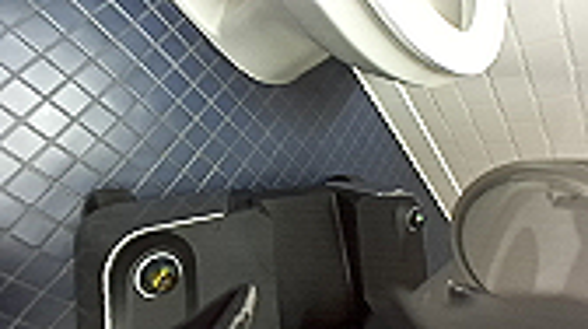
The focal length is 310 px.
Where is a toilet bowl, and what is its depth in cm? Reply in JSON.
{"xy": [418, 40], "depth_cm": 38.9}
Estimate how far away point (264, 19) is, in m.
0.589
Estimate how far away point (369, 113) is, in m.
1.071
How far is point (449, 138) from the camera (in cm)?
104.1
